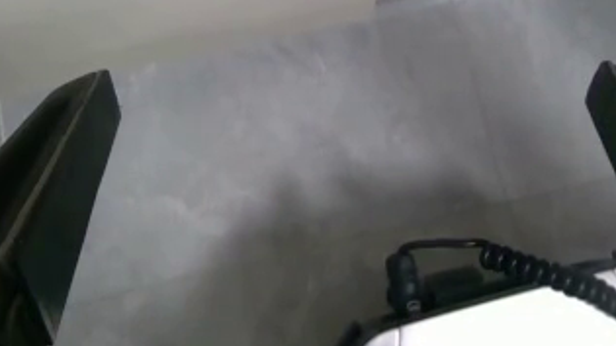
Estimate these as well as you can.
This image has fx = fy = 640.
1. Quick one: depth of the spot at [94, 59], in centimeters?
56.5 centimeters
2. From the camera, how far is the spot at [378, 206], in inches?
28.7 inches
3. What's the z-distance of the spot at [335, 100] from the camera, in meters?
0.734 meters
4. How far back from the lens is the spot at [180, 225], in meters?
0.718 meters
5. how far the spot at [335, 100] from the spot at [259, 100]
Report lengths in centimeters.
8.8 centimeters
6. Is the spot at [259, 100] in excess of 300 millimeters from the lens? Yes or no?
yes
